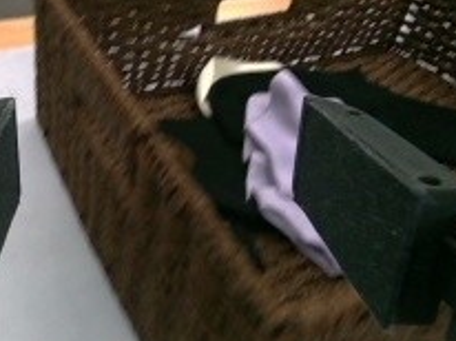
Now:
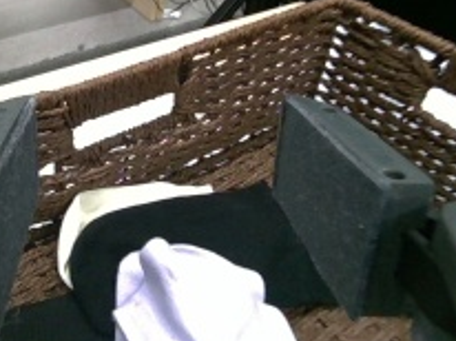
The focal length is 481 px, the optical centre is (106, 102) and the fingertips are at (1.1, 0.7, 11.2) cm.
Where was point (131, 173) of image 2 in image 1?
[251, 52]
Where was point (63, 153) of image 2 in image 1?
[208, 19]
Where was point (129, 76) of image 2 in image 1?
out of view
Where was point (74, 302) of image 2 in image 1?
[212, 122]
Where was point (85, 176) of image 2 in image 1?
[220, 42]
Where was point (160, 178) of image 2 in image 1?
[272, 61]
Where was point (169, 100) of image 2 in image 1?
out of view
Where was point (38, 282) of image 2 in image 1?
[179, 115]
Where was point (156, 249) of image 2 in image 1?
[284, 77]
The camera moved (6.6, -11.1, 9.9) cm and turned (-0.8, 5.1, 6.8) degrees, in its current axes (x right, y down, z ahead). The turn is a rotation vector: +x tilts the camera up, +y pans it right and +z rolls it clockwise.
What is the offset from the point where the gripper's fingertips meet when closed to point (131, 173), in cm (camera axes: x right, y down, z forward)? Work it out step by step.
In image 1: (251, 52)
Lens distortion: small
Without the rotation = (251, 52) rotated by (0.8, -5.1, -6.8) degrees = (199, 32)
Shift in y = 32 - 173 = -141 px
Pixels from centre = 32 - 102 = -70 px
Depth = (focal length * move down - pixels from centre * move ahead) / shift = (481 * (-11.1) - (-70) * 9.9) / (-141) = (-5339.1 - (-693)) / (-141) = -4646.1 / (-141) = 33.0 cm
Right of the camera = (x - centre x) * depth / focal length = (131 - 106) * 33.0 / 481 = 1.7 cm
Down from the camera = (y - centre y) * depth / focal length = (173 - 102) * 33.0 / 481 = 4.9 cm
Offset = (right, down, depth) - fingertips = (1.7, 4.9, 33.0) - (1.1, 0.7, 11.2) = (0.6, 4.2, 21.8) cm
Between the fingers? no
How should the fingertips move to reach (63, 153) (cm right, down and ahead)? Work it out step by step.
In image 1: (208, 19)
Lens distortion: small
Without the rotation = (208, 19) rotated by (0.8, -5.1, -6.8) degrees = (154, 4)
Shift in y = 4 - 153 = -149 px
Pixels from centre = 4 - 102 = -98 px
Depth = (focal length * move down - pixels from centre * move ahead) / shift = (481 * (-11.1) - (-98) * 9.9) / (-149) = (-5339.1 - (-970.2)) / (-149) = -4368.9 / (-149) = 29.3 cm
Right of the camera = (x - centre x) * depth / focal length = (63 - 106) * 29.3 / 481 = -2.6 cm
Down from the camera = (y - centre y) * depth / focal length = (153 - 102) * 29.3 / 481 = 3.1 cm
Offset = (right, down, depth) - fingertips = (-2.6, 3.1, 29.3) - (1.1, 0.7, 11.2) = (-3.7, 2.4, 18.1) cm
Between the fingers? no
